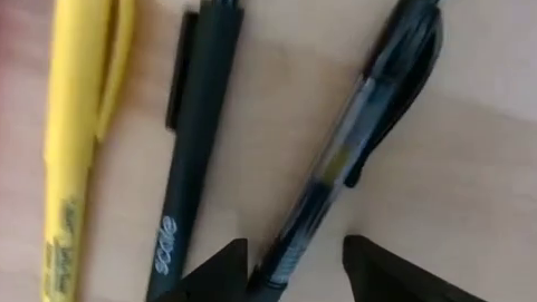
### As a diptych made by cutting this image in two, which panel omits the yellow marker seen at (85, 133), right or left?
right

### Which direction should the yellow marker seen at (85, 133) be nudged, left or right, to bring it sideways toward the black marker seen at (193, 144) in the picture?
right

